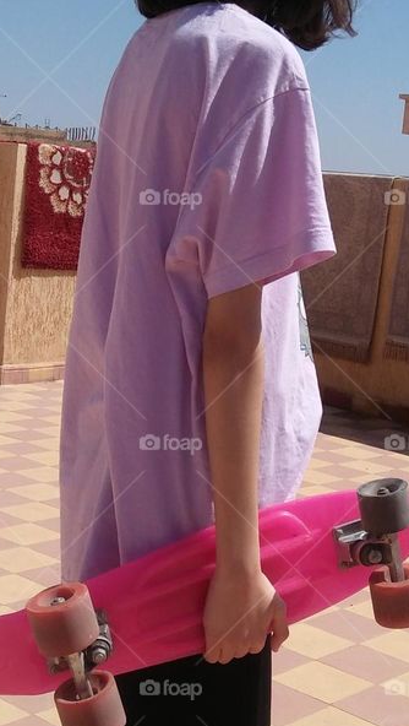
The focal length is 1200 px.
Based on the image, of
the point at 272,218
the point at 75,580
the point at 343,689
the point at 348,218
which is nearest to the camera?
the point at 272,218

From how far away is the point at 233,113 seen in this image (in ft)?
3.71

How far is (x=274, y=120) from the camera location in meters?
1.15

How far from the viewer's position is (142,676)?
127 cm

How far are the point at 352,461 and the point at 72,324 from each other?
413 cm

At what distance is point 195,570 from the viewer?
1.20 m

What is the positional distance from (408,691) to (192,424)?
1894 mm

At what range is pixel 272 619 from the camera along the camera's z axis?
122cm

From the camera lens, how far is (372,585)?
4.23ft

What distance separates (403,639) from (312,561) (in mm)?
2069

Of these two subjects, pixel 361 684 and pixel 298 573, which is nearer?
pixel 298 573

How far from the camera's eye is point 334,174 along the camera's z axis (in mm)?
6382

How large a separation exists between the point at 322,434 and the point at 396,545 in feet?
15.4

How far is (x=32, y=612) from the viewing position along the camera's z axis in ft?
3.69

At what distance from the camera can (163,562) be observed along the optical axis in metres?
1.20

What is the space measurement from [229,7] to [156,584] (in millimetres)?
573

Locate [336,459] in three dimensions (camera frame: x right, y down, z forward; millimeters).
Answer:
(597, 435, 5425)

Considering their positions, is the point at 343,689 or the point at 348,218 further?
the point at 348,218

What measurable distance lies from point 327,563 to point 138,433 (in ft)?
0.82

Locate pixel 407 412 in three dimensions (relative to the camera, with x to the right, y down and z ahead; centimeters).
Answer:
(107, 26, 631)

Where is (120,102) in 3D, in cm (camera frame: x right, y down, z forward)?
(-9, -27, 126)

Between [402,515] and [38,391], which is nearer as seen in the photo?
[402,515]

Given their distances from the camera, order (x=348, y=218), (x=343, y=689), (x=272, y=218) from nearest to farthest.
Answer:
(x=272, y=218), (x=343, y=689), (x=348, y=218)
